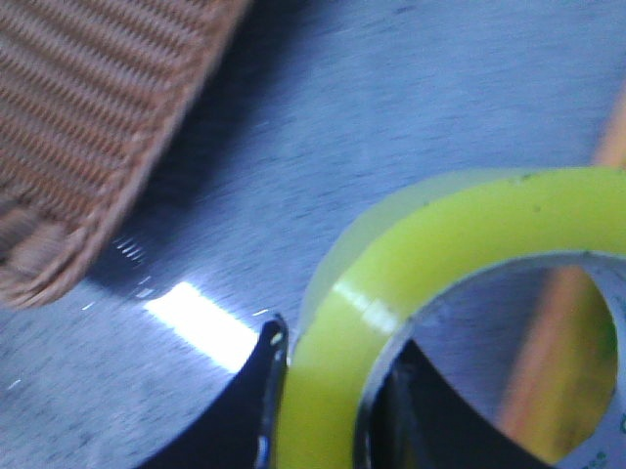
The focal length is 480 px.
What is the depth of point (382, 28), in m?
0.310
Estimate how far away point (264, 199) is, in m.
0.297
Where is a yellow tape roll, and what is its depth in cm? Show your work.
Location: (481, 227)
Edges: (281, 408), (592, 168)
Size in the image = √((592 - 281)² + (408 - 168)²) = 393 px
Physical size ≈ 7.1 cm
Distance = focal length × physical size / size in the image = 480 × 7.1 / 393 = 8.7 cm
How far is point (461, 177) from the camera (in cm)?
9.0
